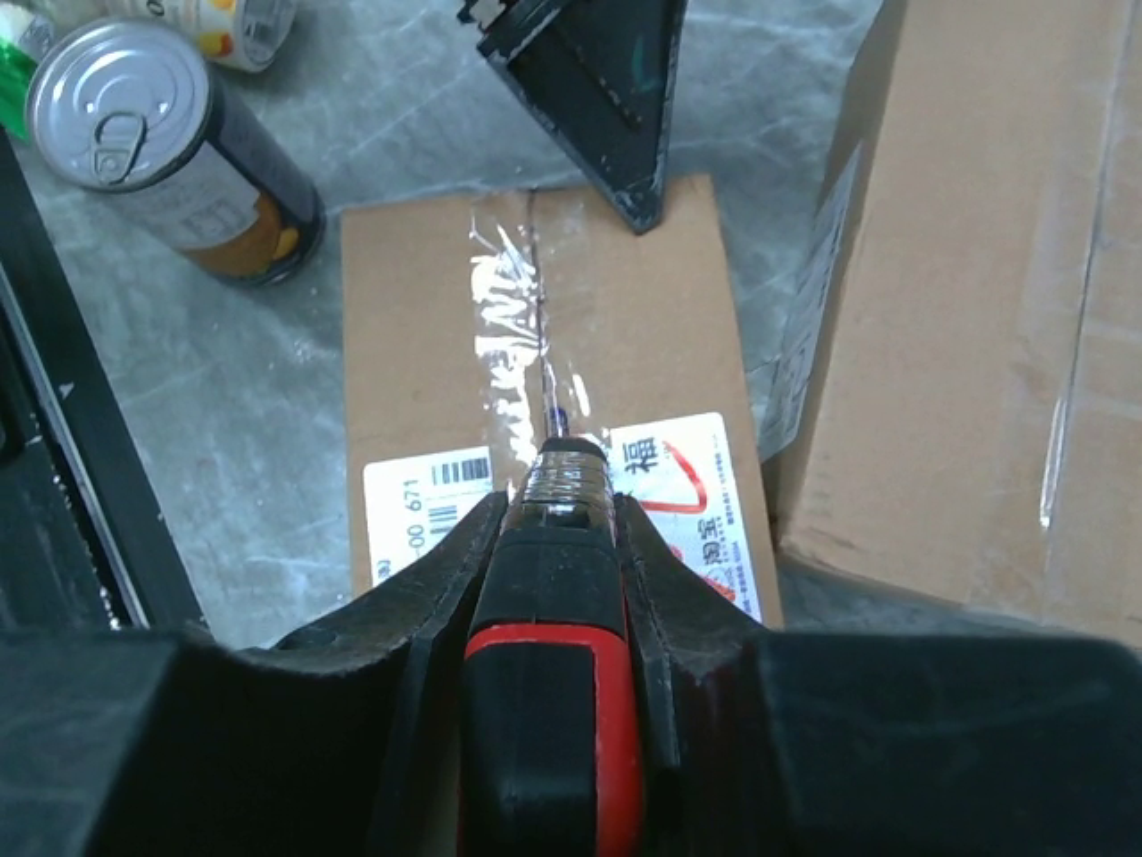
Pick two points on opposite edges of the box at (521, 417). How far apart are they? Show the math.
True size ~ 14.5 cm
Opposite edges: (348, 432), (747, 399)
Apparent size = sqrt((747 - 348)**2 + (432 - 399)**2) = 400 px
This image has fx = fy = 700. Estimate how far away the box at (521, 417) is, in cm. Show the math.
Distance = focal length * true size / apparent size = 700 * 14.5 / 400 = 25.4 cm
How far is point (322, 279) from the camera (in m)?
0.370
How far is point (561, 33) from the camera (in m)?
0.230
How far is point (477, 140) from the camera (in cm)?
37.9
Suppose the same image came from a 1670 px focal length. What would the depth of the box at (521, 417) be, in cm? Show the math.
Distance = focal length * true size / apparent size = 1670 * 14.5 / 400 = 60.5 cm
